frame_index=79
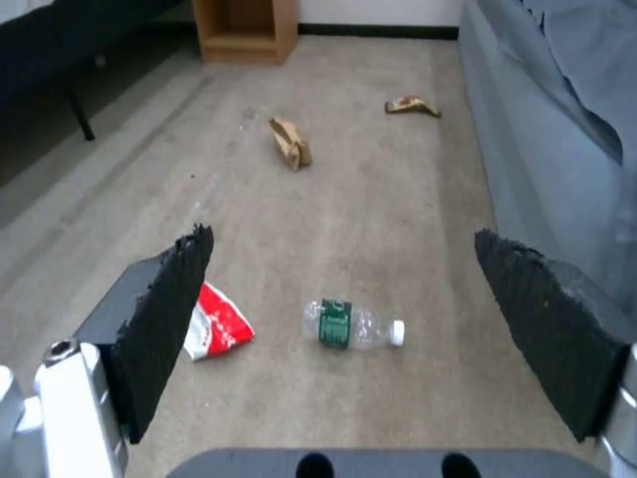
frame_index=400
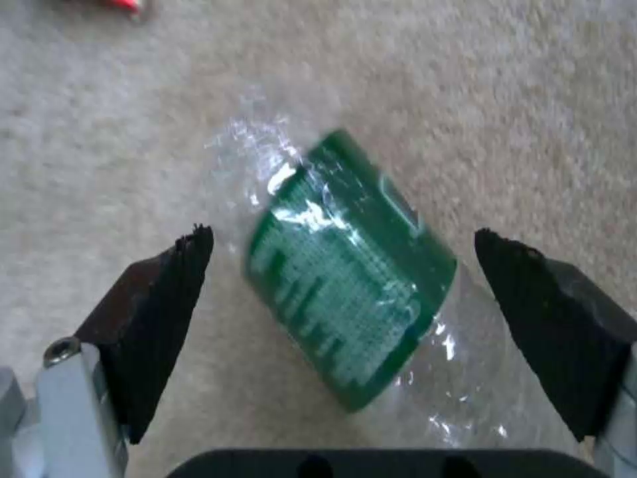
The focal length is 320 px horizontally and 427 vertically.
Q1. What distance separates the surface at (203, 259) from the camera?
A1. The surface at (203, 259) sits about 11.2cm away.

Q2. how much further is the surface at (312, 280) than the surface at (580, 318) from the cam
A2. 3.3cm more distance.

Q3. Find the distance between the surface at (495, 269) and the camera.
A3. It's roughly 11.0cm from the lens.

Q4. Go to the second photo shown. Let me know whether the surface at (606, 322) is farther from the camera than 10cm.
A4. No.

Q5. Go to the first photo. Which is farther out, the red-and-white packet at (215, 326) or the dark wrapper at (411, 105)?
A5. The more distant is the dark wrapper.

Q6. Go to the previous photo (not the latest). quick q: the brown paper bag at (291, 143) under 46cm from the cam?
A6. No.

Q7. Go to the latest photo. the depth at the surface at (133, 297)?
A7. It's about 7.7cm away.

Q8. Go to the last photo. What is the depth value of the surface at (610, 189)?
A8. It's about 16.3cm away.

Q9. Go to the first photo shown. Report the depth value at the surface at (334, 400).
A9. 53.1cm, roughly.

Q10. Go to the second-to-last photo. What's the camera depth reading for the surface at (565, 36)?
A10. Roughly 54.6cm from the viewpoint.

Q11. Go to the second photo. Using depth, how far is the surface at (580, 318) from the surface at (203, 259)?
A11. It comes to 11.0cm.

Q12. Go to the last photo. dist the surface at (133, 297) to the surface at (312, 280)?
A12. About 5.4cm apart.

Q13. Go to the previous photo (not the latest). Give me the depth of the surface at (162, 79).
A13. 145.9cm or so.

